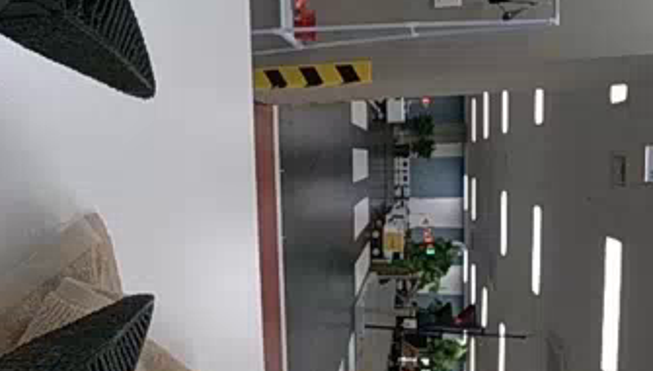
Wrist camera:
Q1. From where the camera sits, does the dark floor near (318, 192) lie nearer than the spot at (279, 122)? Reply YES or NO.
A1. NO

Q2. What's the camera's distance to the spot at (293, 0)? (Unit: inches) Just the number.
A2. 74.3

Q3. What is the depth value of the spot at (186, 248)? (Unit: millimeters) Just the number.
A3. 414

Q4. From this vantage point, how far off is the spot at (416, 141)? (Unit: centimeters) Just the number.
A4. 1172.2

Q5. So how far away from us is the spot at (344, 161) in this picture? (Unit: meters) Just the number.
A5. 5.965

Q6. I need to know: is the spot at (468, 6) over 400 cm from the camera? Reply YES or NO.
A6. NO

